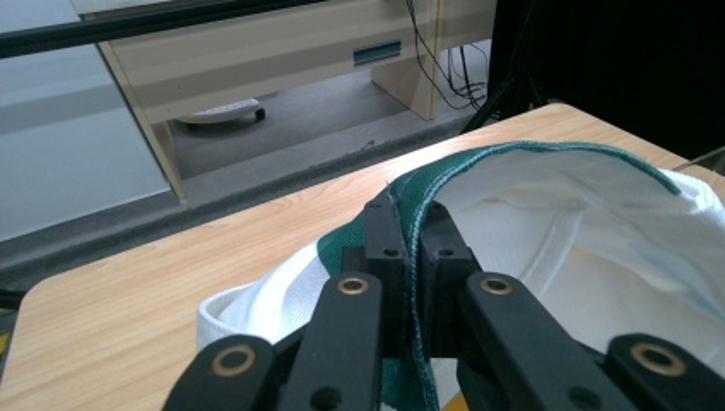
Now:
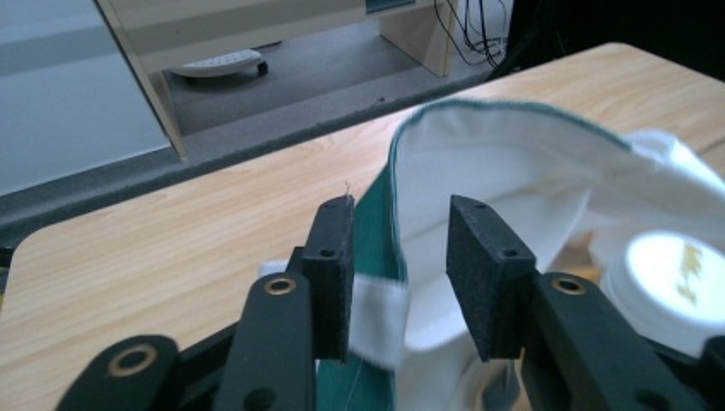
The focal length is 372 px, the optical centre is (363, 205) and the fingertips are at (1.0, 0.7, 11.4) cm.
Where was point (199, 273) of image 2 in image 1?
[177, 316]
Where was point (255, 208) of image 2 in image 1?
[230, 258]
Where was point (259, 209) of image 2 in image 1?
[232, 260]
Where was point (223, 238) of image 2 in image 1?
[199, 286]
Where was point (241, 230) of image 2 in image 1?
[216, 278]
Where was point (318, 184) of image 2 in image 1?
[286, 236]
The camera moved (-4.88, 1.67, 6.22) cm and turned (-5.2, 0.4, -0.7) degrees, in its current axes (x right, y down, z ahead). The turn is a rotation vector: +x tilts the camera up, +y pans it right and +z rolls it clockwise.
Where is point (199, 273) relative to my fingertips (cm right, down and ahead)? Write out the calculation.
Same point in image 1: (177, 316)
Lens distortion: small
Without the rotation = (177, 316) rotated by (5.2, -0.4, 0.7) degrees = (177, 278)
Disparity in x = 177 - 199 = -22 px
Pixels from centre = 177 - 363 = -186 px
Depth = (focal length · move right - pixels from centre · move ahead) / disparity = (372 · (-4.88) - (-186) · 6.22) / (-22) = (-1815.36 - (-1156.92)) / (-22) = -658.44 / (-22) = 29.9 cm
Right of the camera = (x - centre x) · depth / focal length = (199 - 363) · 29.9 / 372 = -13.2 cm
Down from the camera = (y - centre y) · depth / focal length = (273 - 205) · 29.9 / 372 = 5.5 cm
From the fingertips = (right, down, depth) - fingertips = (-13.2, 5.5, 29.9) - (1.0, 0.7, 11.4) = (-14.2, 4.8, 18.5) cm
Between the fingers? no
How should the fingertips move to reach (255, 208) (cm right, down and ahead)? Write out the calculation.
Same point in image 1: (230, 258)
Lens distortion: small
Without the rotation = (230, 258) rotated by (5.2, -0.4, 0.7) degrees = (228, 222)
Disparity in x = 228 - 255 = -27 px
Pixels from centre = 228 - 363 = -135 px
Depth = (focal length · move right - pixels from centre · move ahead) / disparity = (372 · (-4.88) - (-135) · 6.22) / (-27) = (-1815.36 - (-839.7)) / (-27) = -975.66 / (-27) = 36.1 cm
Right of the camera = (x - centre x) · depth / focal length = (255 - 363) · 36.1 / 372 = -10.5 cm
Down from the camera = (y - centre y) · depth / focal length = (208 - 205) · 36.1 / 372 = 0.3 cm
From the fingertips = (right, down, depth) - fingertips = (-10.5, 0.3, 36.1) - (1.0, 0.7, 11.4) = (-11.5, -0.4, 24.7) cm
Between the fingers? no
